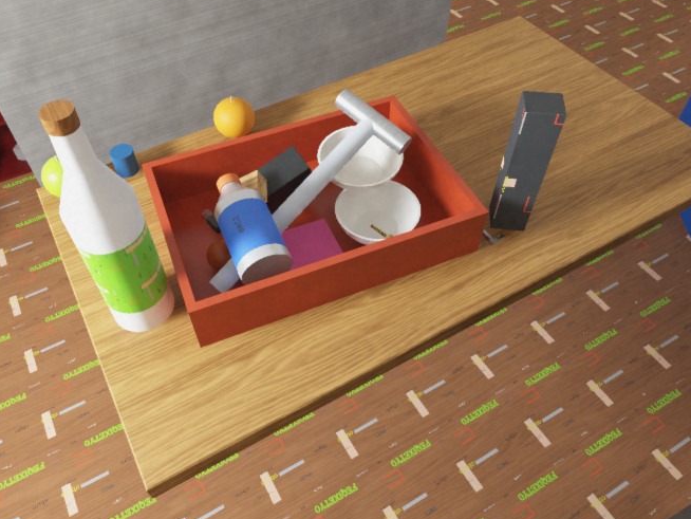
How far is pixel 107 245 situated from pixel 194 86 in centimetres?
63.9

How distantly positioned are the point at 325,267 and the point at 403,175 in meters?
0.261

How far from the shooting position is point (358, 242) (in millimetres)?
800

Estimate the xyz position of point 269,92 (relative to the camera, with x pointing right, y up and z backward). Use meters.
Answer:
(-0.160, 0.354, -1.243)

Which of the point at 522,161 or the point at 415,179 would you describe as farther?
the point at 415,179

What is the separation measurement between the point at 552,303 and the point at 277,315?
1267mm

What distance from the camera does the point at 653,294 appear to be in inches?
70.95

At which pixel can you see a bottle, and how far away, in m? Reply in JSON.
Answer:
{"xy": [249, 232], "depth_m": 0.679}

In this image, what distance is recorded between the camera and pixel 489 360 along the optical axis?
5.431 feet

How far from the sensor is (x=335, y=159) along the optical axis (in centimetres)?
75.1

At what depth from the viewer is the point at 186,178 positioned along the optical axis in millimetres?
823

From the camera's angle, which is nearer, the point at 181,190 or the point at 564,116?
the point at 564,116

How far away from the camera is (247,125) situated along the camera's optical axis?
0.908 metres

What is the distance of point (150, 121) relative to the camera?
113.5cm

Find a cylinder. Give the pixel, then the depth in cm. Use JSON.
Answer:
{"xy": [125, 161], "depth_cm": 85.5}

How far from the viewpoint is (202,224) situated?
817 millimetres

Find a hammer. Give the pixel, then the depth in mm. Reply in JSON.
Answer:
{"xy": [329, 168], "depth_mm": 749}

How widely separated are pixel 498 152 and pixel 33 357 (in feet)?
4.597

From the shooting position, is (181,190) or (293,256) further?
(181,190)

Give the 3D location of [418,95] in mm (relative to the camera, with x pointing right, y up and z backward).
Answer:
(124, 278, -1007)
